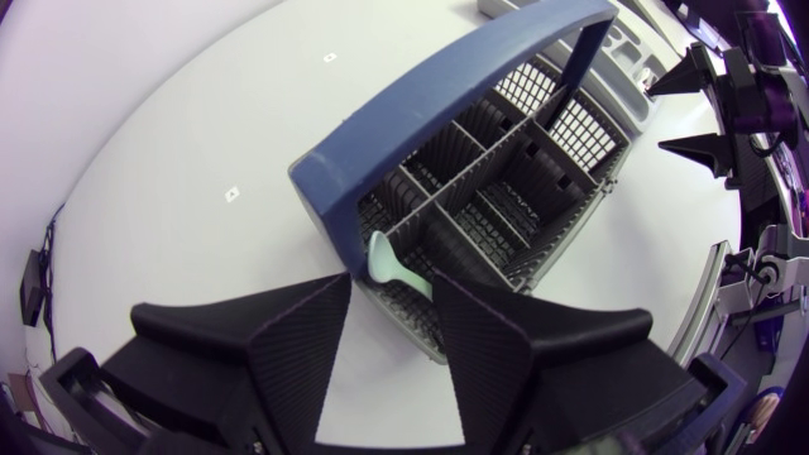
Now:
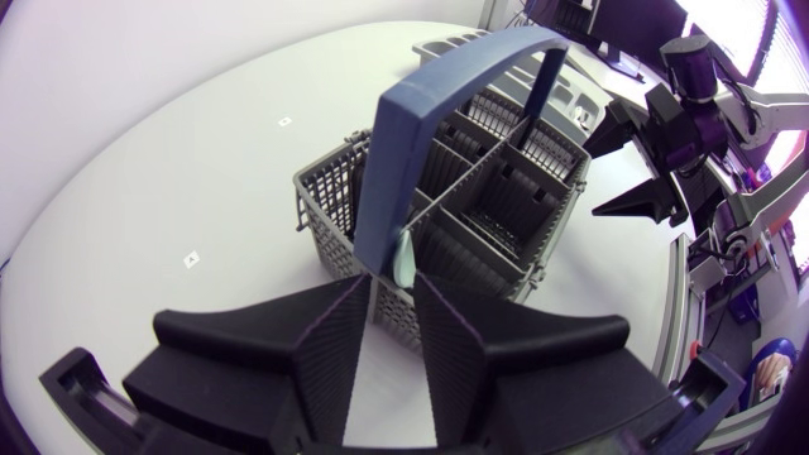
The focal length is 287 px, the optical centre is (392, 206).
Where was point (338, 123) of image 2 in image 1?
[387, 60]
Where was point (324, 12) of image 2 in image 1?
out of view
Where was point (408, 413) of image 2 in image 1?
[404, 359]
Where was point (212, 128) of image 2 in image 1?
[259, 66]
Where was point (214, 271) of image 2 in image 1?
[252, 206]
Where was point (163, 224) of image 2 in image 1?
[210, 162]
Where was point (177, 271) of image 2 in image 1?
[220, 206]
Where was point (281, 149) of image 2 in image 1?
[324, 88]
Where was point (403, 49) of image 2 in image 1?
out of view
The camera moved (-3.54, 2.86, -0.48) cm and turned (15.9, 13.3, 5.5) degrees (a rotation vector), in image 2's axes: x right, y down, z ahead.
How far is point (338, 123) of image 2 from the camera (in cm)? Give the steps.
Match in image 1: (387, 60)
Lens distortion: too large to triangulate
Estimated depth ≈ 39.1 cm
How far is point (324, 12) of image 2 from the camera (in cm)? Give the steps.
Match in image 1: out of view, so can't triangulate
Estimated depth ≈ 58.3 cm
